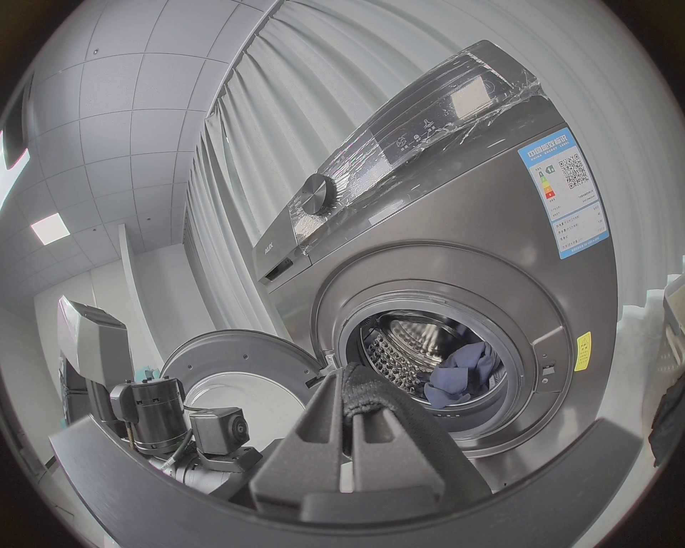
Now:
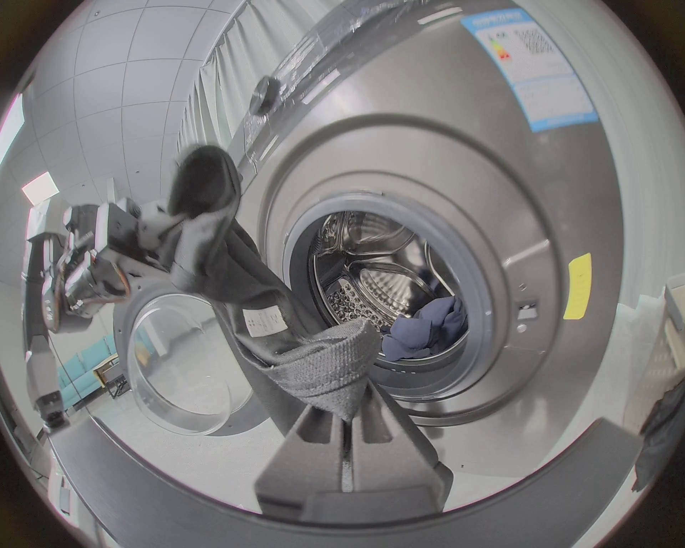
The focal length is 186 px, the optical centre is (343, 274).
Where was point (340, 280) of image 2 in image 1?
[373, 333]
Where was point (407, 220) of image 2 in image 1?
[462, 320]
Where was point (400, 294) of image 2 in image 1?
[428, 338]
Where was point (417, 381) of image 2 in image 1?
[465, 423]
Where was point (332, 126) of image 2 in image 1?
[394, 242]
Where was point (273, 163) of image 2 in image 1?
[329, 261]
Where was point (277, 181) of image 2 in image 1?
[332, 275]
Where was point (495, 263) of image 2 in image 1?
[525, 342]
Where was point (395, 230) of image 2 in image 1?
hidden
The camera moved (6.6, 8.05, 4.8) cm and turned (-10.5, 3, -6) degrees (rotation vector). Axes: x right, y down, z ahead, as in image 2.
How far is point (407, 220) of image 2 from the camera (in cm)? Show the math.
Same point in image 1: (462, 320)
Lens distortion: too large to triangulate
Depth by eye ≈ 15.9 cm
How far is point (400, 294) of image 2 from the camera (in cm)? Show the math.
Same point in image 1: (428, 338)
Lens distortion: too large to triangulate
Depth by eye ≈ 57.1 cm
